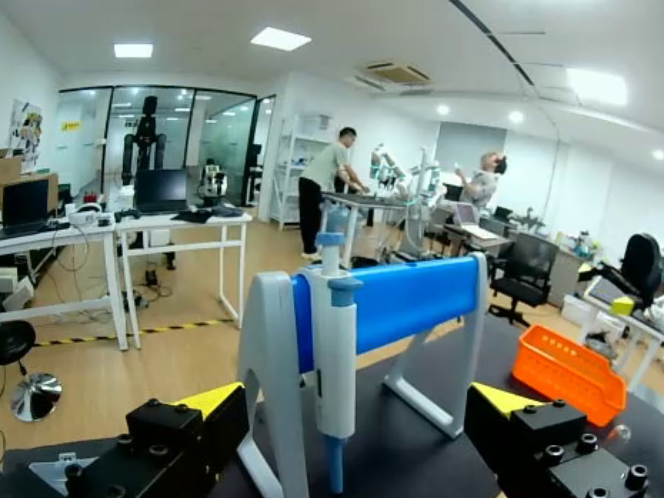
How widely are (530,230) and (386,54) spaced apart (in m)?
3.243

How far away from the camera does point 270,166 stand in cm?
475.7

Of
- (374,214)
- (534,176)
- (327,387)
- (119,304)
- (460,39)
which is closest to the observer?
(327,387)

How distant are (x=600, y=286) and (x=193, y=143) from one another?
19.816 ft

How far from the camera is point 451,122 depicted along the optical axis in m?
5.732

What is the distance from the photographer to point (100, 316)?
1672 millimetres

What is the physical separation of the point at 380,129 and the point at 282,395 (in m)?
5.844

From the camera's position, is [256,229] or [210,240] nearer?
[210,240]

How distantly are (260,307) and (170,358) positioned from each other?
5.472 ft

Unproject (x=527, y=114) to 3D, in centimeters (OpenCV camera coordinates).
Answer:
(282.9, -209.2, 350.8)

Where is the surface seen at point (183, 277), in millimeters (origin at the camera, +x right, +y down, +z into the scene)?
(-1350, 232, 2512)

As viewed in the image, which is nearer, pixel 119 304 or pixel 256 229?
pixel 119 304

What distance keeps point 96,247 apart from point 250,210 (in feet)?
9.887

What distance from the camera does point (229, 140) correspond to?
532.7 cm

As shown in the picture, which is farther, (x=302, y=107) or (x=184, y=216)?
(x=302, y=107)

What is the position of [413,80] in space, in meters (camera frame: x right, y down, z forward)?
(1.116, -2.474, 3.801)

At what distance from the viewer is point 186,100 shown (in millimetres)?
4564

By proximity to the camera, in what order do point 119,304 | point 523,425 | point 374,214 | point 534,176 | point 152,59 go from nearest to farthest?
point 523,425 < point 119,304 < point 152,59 < point 534,176 < point 374,214

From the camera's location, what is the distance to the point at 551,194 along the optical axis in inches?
166.61

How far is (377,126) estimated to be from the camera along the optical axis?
212.18 inches

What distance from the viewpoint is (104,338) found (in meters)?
1.468

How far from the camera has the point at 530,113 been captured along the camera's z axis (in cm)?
338.7

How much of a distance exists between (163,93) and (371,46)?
3.688 meters
